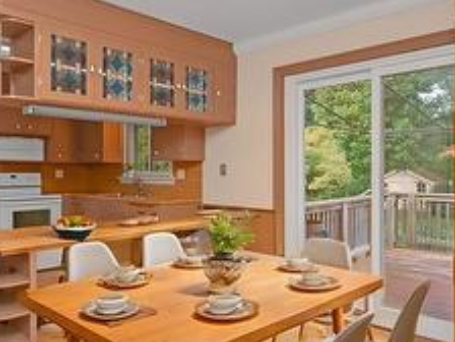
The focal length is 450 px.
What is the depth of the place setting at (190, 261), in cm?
257.3
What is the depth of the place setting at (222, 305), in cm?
173.1
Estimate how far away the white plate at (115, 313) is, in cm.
173.0
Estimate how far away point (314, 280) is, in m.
2.124
